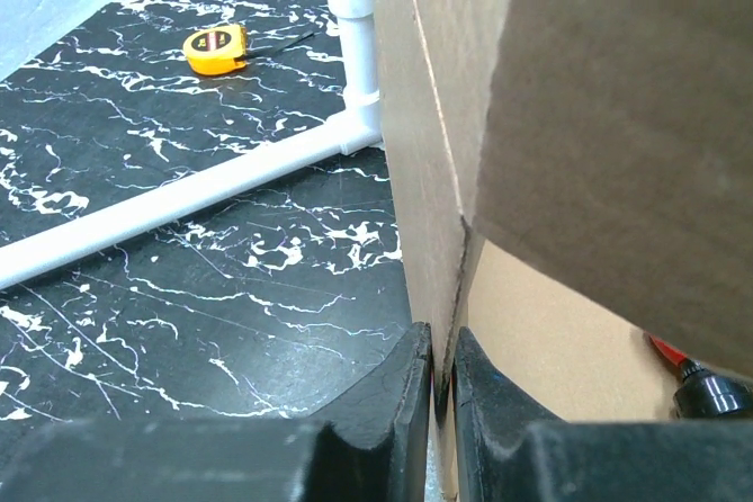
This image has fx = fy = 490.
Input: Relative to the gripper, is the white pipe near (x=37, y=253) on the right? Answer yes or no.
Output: no
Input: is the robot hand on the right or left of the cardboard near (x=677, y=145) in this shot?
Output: left
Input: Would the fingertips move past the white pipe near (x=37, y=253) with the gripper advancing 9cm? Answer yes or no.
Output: no
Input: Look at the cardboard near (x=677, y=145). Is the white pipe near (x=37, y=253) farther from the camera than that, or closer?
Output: farther
